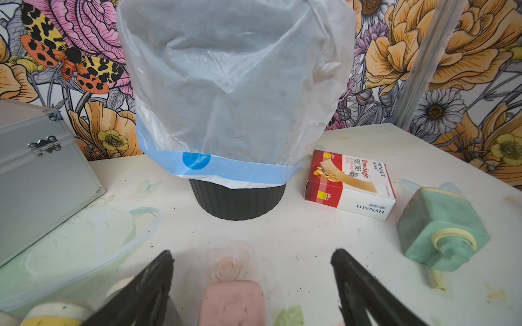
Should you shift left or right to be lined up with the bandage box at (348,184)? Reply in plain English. The bandage box at (348,184) lies to the gripper's right.
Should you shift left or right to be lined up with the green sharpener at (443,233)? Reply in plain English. The green sharpener at (443,233) lies to the gripper's right.
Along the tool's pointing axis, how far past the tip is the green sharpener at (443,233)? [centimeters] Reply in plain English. The green sharpener at (443,233) lies ahead of the gripper tips, along the gripper axis, by 8.7 centimeters.
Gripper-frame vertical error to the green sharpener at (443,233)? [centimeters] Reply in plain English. The up/down move of the end effector in its own frame that lines it up with the green sharpener at (443,233) is 7.9 centimeters down.
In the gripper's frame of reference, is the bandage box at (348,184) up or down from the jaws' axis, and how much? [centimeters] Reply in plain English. The up/down offset of the bandage box at (348,184) from the tool axis, in the gripper frame, is 8.9 centimeters down.
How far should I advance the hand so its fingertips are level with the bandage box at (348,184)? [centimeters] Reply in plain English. Along where the gripper points, the separation between its tips and the bandage box at (348,184) is 19.5 centimeters.
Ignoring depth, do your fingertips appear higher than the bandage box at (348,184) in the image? No.
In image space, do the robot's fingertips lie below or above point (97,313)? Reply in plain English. The robot's fingertips appear above point (97,313) in the image.
